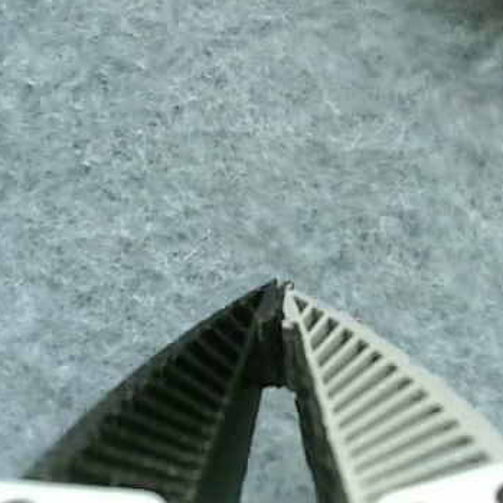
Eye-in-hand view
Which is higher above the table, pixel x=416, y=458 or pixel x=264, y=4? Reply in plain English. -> Of pixel x=416, y=458 and pixel x=264, y=4, pixel x=416, y=458 is higher.
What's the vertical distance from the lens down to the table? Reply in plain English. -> The camera is 14.8 centimeters above the table.
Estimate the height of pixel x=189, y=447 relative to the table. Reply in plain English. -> Relative to the table, the height of pixel x=189, y=447 is 5.7 centimeters.
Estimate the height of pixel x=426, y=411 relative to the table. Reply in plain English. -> Pixel x=426, y=411 is 5.1 centimeters above the table.
